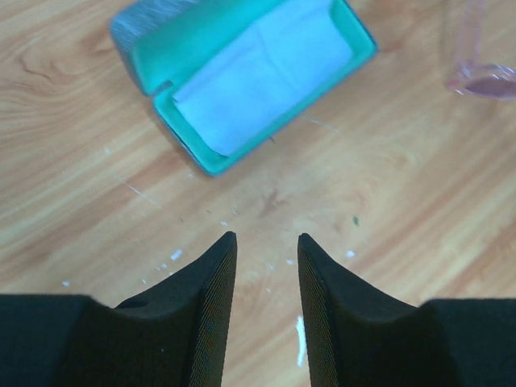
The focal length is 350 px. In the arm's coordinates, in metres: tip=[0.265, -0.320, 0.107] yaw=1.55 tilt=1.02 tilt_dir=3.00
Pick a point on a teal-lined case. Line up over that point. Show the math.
Teal-lined case: at (171, 34)
Spot straight below the gripper: (239, 241)
Offset right in the picture ≈ -0.047 m
Offset up in the picture ≈ 0.104 m
Picture right, in the arm's axes = (cos(yaw), sin(yaw)) = (cos(1.55), sin(1.55)) = (0.021, 1.000)
Picture up, in the arm's axes = (-sin(yaw), cos(yaw)) = (-1.000, 0.021)
Move = offset right * picture right + offset up * picture up = -0.047 * (0.021, 1.000) + 0.104 * (-1.000, 0.021) = (-0.105, -0.045) m
New position = tip + move = (0.265, -0.320) + (-0.105, -0.045) = (0.160, -0.365) m
Distance to move = sqrt((-0.105)^2 + (-0.045)^2) = 0.114 m
Already lined up (within 0.02 m)? 0.114 >= 0.02, so no
